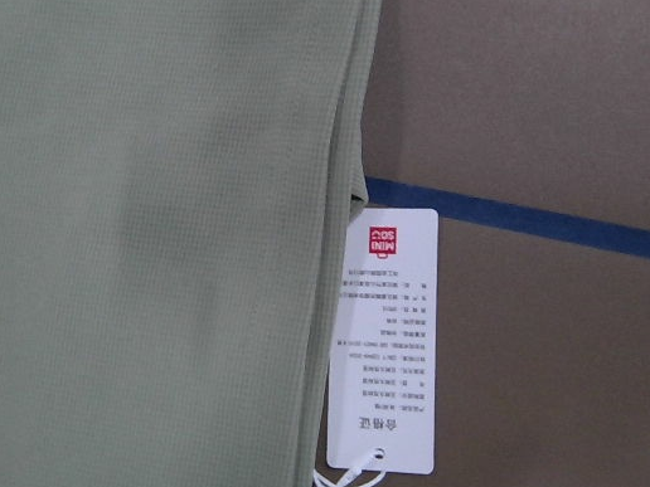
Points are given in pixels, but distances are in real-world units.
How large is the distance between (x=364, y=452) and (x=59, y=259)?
5.69 inches

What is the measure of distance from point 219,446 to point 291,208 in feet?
0.316

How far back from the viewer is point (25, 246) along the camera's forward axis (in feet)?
0.779

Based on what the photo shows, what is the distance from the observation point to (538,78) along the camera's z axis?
8.72 inches

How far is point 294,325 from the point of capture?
0.222 m

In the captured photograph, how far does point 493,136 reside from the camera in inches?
8.75

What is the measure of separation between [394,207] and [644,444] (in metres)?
0.123

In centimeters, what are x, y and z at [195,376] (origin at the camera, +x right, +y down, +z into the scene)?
(-5.1, 5.2, 22.7)

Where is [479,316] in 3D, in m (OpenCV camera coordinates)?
(0.058, 0.027, 0.221)

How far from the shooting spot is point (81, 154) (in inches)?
9.30

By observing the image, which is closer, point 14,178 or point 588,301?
point 588,301

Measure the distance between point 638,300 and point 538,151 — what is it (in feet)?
0.211

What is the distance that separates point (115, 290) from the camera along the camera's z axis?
0.763ft

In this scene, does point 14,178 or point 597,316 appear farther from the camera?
point 14,178

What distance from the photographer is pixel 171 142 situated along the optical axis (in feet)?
0.758

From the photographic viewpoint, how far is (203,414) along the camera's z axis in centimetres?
22.6

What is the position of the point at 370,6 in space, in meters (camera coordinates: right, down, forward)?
(0.018, -0.091, 0.223)

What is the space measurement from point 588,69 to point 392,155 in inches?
3.09

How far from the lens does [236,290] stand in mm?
228

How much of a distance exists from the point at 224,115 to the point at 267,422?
0.396 ft
